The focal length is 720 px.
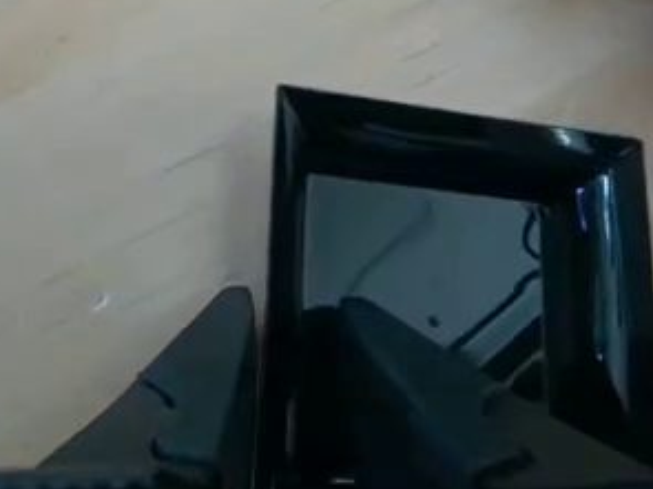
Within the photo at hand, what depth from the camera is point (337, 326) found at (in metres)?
0.102

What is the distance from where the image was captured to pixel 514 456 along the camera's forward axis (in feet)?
0.214

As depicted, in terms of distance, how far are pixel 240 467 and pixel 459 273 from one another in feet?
0.169

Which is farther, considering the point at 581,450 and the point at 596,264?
the point at 596,264

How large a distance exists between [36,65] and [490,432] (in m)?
0.085

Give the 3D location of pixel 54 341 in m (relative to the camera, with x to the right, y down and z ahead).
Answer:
(-0.040, 0.014, 0.101)

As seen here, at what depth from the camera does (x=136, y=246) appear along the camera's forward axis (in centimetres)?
10.7

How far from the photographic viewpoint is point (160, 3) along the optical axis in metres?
0.116

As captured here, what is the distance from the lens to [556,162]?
0.116 m

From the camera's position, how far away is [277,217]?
101 millimetres

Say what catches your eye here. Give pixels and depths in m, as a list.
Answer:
- square plate (463, 271): 0.118 m

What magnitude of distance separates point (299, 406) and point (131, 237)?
1.40 inches

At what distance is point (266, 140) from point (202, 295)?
28mm

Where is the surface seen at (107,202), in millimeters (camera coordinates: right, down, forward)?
(-34, -6, 107)

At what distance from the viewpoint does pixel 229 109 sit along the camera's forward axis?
116mm

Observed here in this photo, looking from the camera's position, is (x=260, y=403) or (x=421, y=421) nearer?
(x=421, y=421)

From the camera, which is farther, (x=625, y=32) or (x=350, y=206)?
(x=625, y=32)

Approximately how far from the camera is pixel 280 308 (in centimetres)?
9.9
